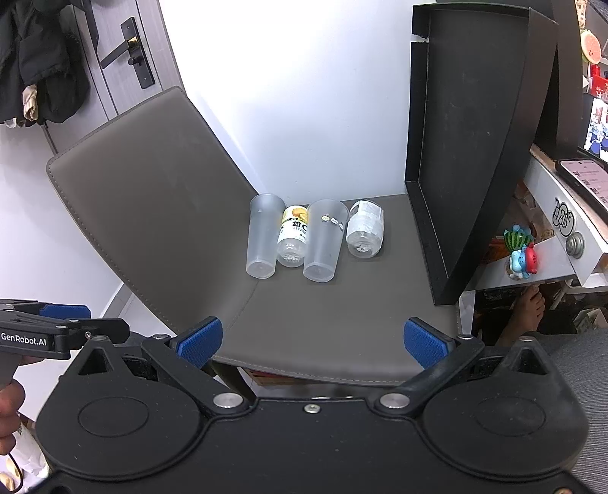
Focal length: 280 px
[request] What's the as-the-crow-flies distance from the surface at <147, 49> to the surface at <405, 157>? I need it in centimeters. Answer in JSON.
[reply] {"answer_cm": 67.2}
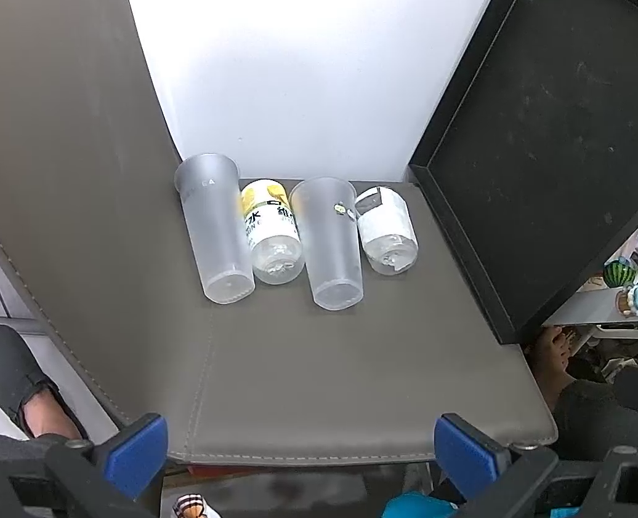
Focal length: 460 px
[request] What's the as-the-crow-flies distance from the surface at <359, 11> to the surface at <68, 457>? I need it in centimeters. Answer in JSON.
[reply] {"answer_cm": 58.9}
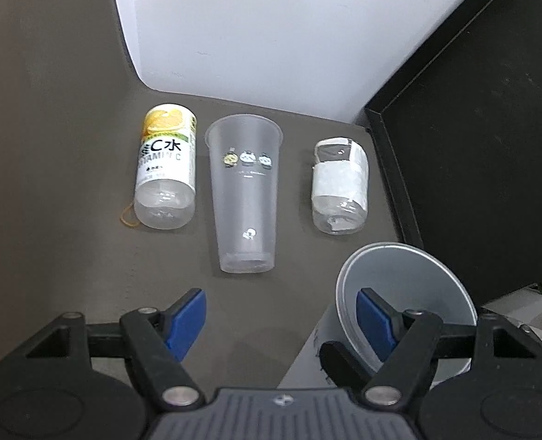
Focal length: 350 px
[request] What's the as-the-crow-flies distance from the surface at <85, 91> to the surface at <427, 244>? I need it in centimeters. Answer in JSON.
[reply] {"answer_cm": 42.8}
